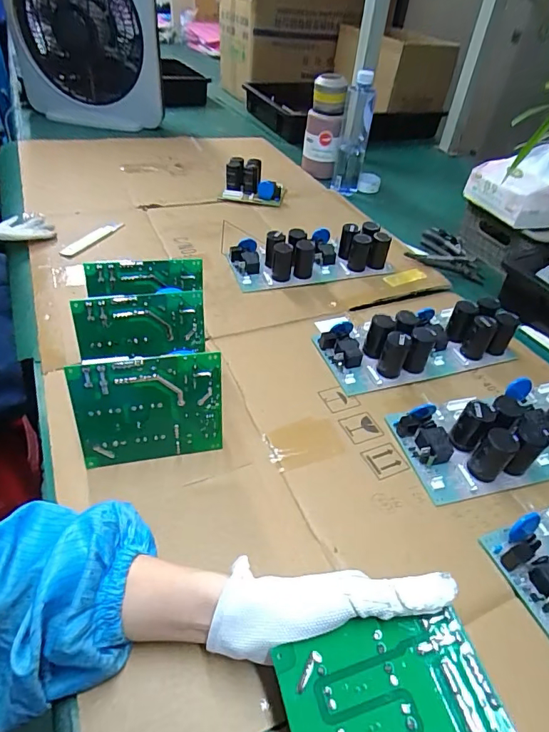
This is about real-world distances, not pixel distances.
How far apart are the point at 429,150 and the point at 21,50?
1.21 metres

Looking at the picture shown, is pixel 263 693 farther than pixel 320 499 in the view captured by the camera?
No

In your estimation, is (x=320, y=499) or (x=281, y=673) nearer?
(x=281, y=673)

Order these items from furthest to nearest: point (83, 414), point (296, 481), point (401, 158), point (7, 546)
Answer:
point (401, 158) > point (296, 481) > point (83, 414) > point (7, 546)

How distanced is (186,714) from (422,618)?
0.551 ft

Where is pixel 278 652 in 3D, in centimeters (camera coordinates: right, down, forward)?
(0.2, 17.1, 26.5)

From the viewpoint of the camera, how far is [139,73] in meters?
1.23

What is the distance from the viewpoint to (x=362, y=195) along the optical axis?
1045mm

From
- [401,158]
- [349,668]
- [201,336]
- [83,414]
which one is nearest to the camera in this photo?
[349,668]

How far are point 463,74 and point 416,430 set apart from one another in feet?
4.29

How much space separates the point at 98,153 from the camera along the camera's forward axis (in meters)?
1.04

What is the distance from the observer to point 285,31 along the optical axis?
1.54m

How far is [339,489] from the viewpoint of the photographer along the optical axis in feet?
1.40

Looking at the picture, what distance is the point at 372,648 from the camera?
26.0 centimetres

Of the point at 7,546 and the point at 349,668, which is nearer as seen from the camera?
the point at 349,668

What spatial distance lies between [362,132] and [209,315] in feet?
2.34

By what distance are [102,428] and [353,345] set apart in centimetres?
30.9

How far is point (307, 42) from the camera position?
5.103 feet

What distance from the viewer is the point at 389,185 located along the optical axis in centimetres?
110.2

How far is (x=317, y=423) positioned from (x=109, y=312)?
0.811 feet

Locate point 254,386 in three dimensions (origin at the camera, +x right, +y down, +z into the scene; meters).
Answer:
(-0.023, 0.024, 0.527)

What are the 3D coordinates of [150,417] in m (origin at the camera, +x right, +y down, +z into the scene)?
(-0.114, 0.048, 0.410)

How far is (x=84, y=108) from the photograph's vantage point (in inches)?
49.33
